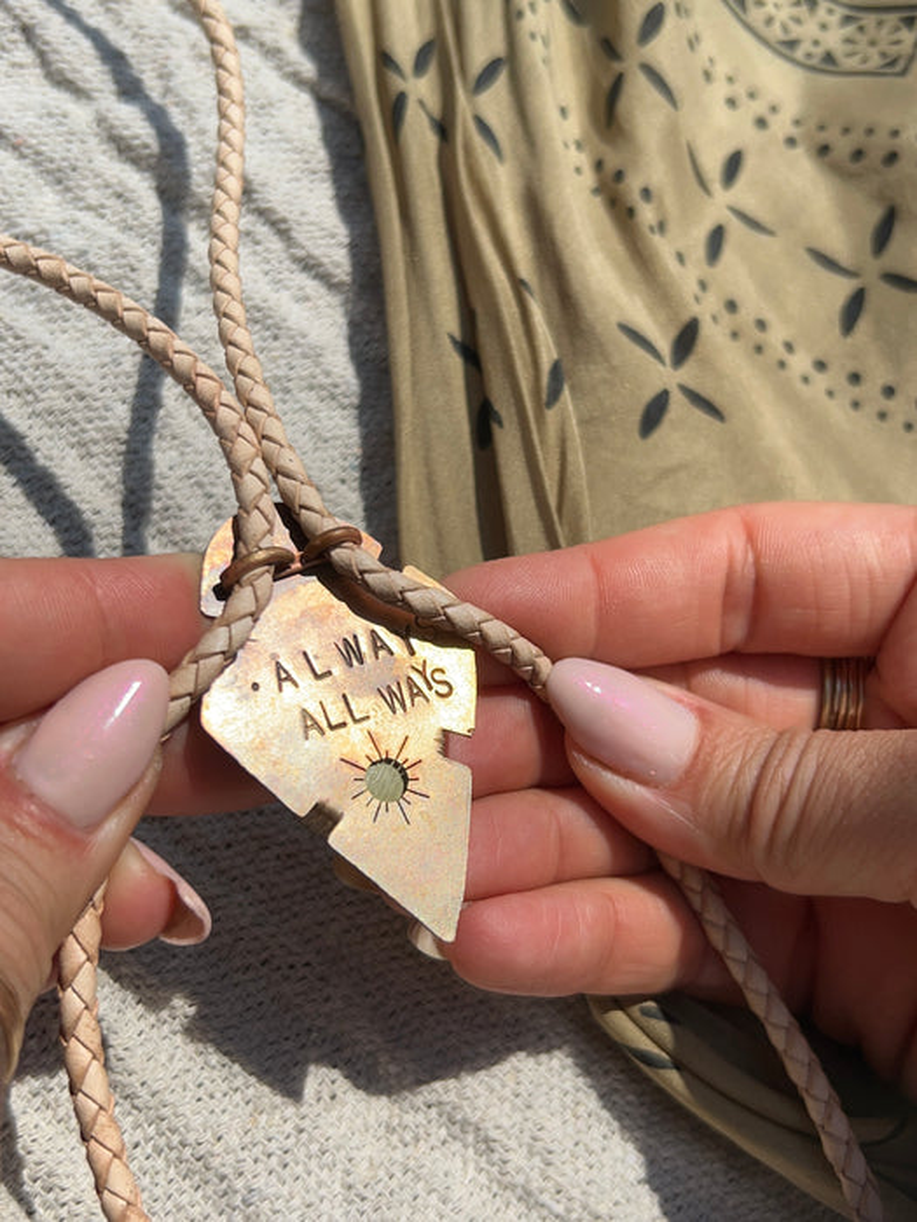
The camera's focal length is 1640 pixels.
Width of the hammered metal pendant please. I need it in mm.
27 millimetres.
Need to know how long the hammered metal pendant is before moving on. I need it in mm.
50 millimetres.
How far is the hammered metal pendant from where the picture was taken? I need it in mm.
182 millimetres.
